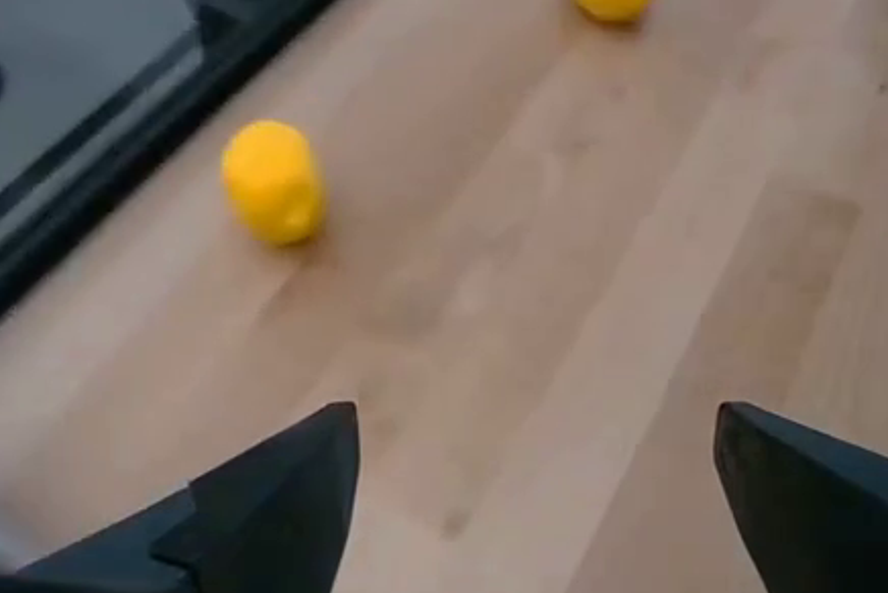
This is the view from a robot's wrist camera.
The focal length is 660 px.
- How far is the yellow lemon @ (x=271, y=168) from the end of the gripper fingers?
- approx. 9.9 inches
